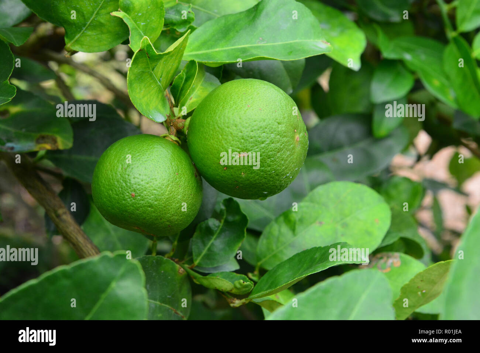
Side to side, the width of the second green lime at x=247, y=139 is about 47 mm.
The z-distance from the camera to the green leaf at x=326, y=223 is 317 mm.
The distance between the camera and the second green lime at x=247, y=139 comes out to 249 mm.
